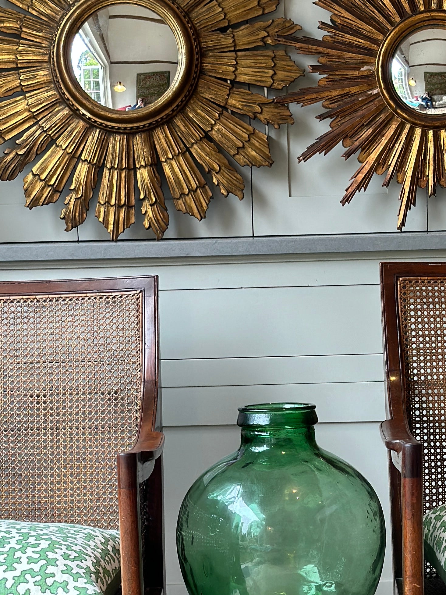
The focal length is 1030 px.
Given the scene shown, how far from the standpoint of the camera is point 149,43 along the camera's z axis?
223 cm

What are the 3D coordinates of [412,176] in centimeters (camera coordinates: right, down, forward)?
(40, -26, 219)

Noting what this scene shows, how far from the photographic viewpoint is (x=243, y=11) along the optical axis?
2220 millimetres

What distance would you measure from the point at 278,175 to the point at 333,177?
0.39 feet

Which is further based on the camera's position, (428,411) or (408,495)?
(428,411)

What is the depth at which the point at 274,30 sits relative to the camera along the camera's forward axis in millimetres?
2220

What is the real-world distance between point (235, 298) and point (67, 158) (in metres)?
0.48

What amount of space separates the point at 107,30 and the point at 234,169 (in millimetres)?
396

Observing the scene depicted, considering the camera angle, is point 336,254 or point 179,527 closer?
point 179,527

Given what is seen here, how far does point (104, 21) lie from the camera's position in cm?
223

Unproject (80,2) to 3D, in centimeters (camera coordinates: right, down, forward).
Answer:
(-30, -62, 222)

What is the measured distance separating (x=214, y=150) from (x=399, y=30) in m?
0.47

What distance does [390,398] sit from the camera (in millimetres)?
1779

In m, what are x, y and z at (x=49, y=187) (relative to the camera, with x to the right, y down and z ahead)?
(-0.37, -0.23, 2.24)

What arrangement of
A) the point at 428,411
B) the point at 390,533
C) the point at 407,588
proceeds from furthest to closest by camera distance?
the point at 390,533
the point at 428,411
the point at 407,588

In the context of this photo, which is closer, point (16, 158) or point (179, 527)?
point (179, 527)

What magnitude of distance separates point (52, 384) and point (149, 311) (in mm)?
225

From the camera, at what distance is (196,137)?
7.31ft

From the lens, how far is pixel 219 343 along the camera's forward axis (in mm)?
2137

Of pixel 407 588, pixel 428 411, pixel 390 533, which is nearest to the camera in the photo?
pixel 407 588

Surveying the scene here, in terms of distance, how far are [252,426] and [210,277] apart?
60cm

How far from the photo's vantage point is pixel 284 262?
2.12 metres

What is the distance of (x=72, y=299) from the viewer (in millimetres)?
1900
